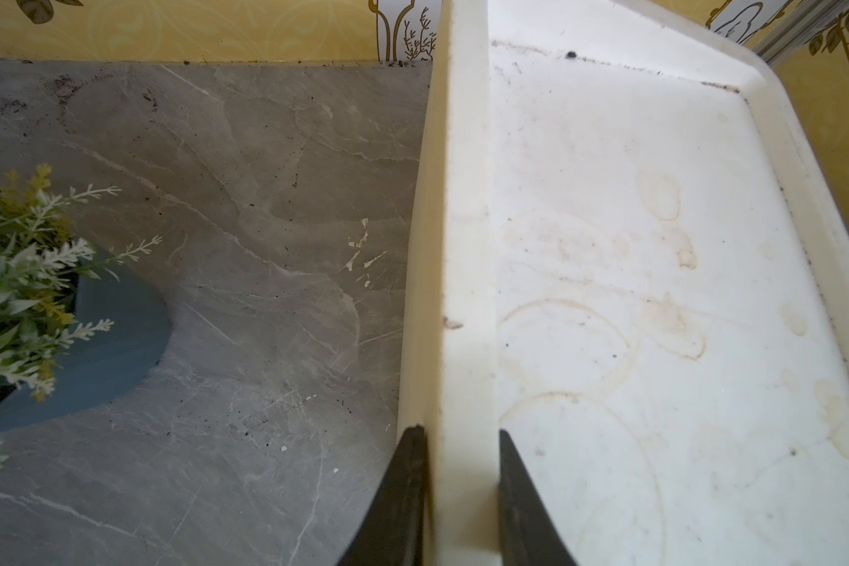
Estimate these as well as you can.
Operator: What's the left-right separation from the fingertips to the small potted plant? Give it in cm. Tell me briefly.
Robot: Looks like 21.1 centimeters left.
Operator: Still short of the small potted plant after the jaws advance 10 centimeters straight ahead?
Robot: Nope.
